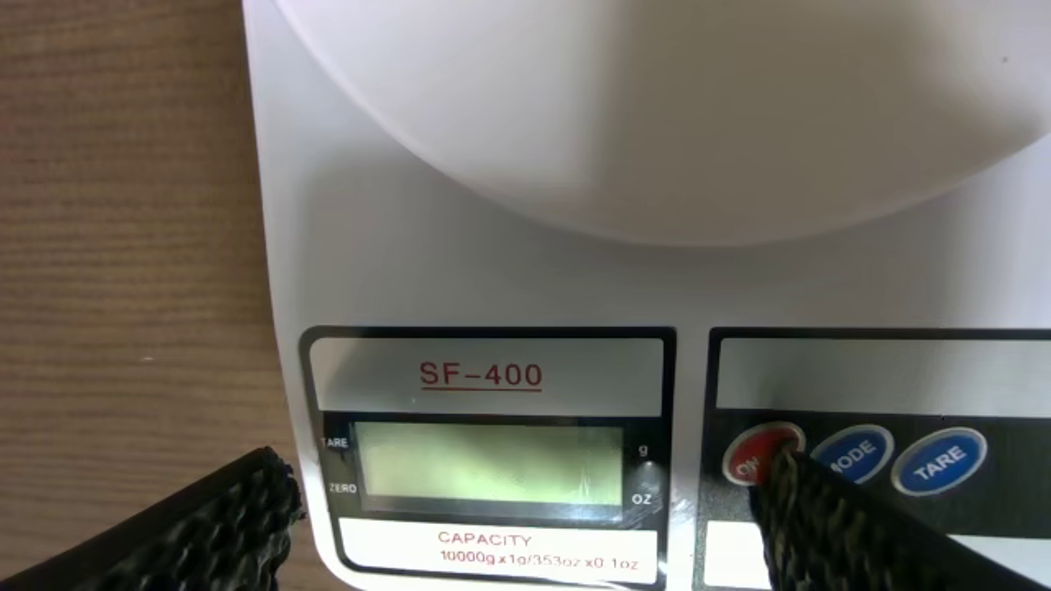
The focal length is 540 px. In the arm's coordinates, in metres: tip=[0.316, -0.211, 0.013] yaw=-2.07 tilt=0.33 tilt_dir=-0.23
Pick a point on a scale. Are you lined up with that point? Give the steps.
Scale: at (542, 407)
Where the gripper would land: (528, 472)
Offset right in the picture ≈ 0.003 m
Offset up in the picture ≈ 0.013 m
Picture right, in the arm's axes = (cos(yaw), sin(yaw)) = (cos(-2.07), sin(-2.07)) = (-0.479, -0.878)
Picture up, in the arm's axes = (-sin(yaw), cos(yaw)) = (0.878, -0.479)
Move = offset right × picture right + offset up × picture up = 0.003 × (-0.479, -0.878) + 0.013 × (0.878, -0.479) = (0.010, -0.009) m
Target = tip + move = (0.316, -0.211) + (0.010, -0.009) = (0.326, -0.220) m
Distance to move = √(0.010² + (-0.009)²) = 0.013 m
Lined up (within 0.02 m)? 0.013 < 0.02, so yes
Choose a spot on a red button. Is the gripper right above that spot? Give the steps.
Red button: at (746, 458)
Where the gripper would land: (528, 472)
Offset right in the picture ≈ 0.039 m
Offset up in the picture ≈ 0.005 m
Picture right, in the arm's axes = (cos(yaw), sin(yaw)) = (cos(-2.07), sin(-2.07)) = (-0.479, -0.878)
Picture up, in the arm's axes = (-sin(yaw), cos(yaw)) = (0.878, -0.479)
Move = offset right × picture right + offset up × picture up = 0.039 × (-0.479, -0.878) + 0.005 × (0.878, -0.479) = (-0.014, -0.037) m
Target = tip + move = (0.316, -0.211) + (-0.014, -0.037) = (0.302, -0.248) m
Distance to move = √((-0.014)² + (-0.037)²) = 0.040 m
Lined up (within 0.02 m)? 0.040 ≥ 0.02, so no
